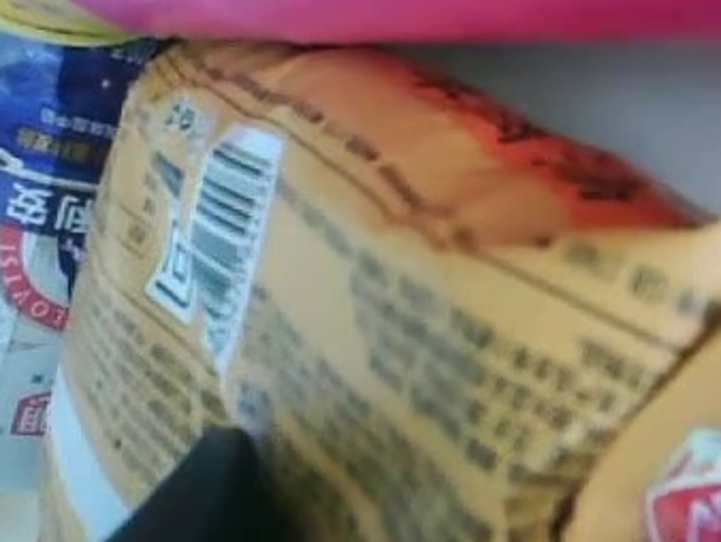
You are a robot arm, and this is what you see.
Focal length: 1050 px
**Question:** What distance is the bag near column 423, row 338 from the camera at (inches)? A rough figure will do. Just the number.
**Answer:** 3

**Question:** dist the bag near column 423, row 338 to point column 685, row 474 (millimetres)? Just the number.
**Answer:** 24

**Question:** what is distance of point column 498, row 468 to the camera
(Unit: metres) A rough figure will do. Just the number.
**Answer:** 0.08

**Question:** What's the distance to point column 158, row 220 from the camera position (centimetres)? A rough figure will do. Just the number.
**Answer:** 14

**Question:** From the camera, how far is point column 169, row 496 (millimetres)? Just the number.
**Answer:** 94

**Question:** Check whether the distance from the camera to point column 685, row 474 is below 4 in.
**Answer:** yes

